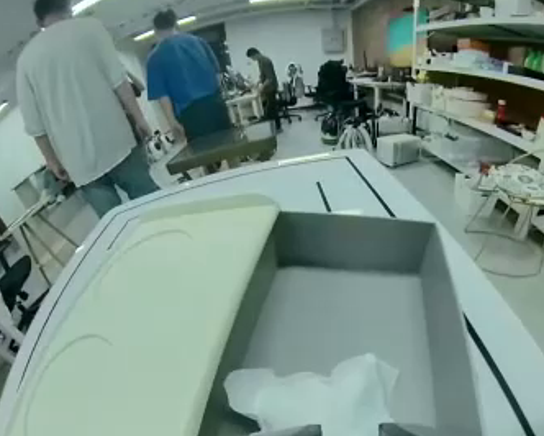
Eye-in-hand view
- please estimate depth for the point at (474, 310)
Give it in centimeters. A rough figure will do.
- 15 cm
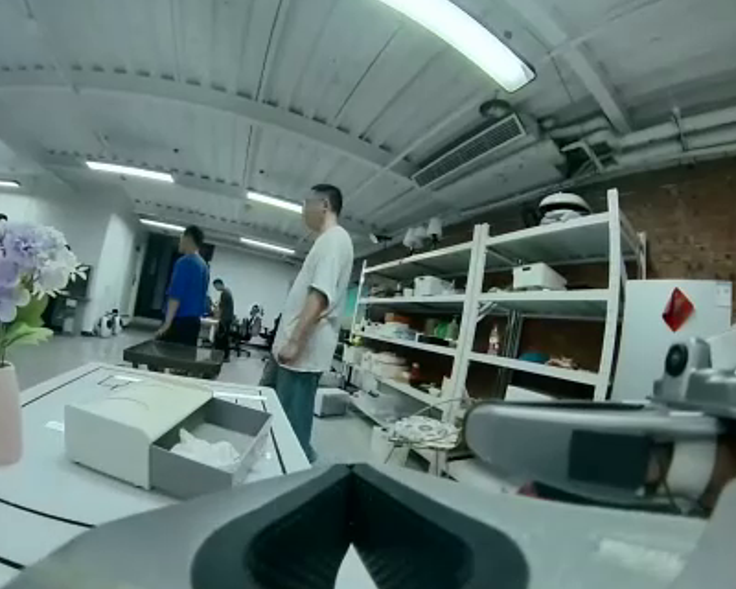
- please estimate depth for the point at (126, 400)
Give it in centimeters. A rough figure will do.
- 31 cm
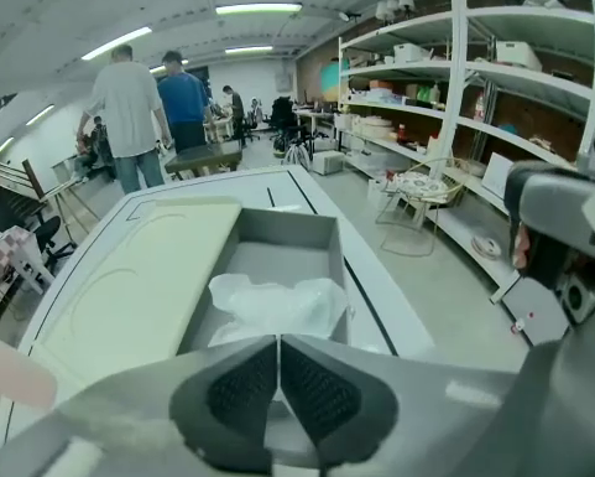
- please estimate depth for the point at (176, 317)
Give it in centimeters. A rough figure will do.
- 11 cm
